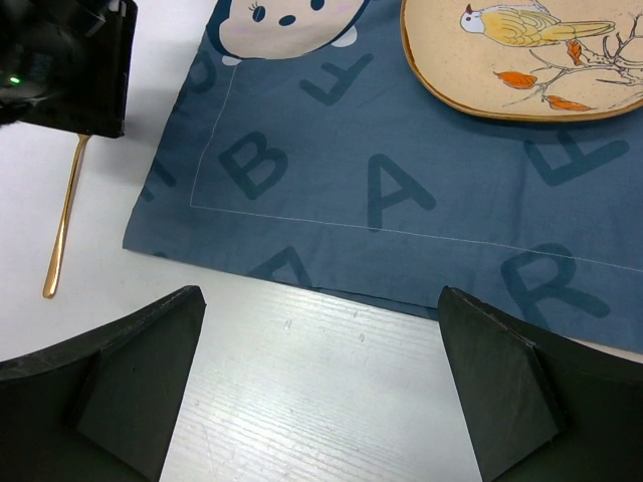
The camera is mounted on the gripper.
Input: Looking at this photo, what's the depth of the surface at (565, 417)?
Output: Approx. 0.070 m
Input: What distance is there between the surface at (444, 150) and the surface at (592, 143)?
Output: Approx. 0.095 m
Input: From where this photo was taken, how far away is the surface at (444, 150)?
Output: Approx. 0.285 m
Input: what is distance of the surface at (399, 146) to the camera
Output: Approx. 0.295 m
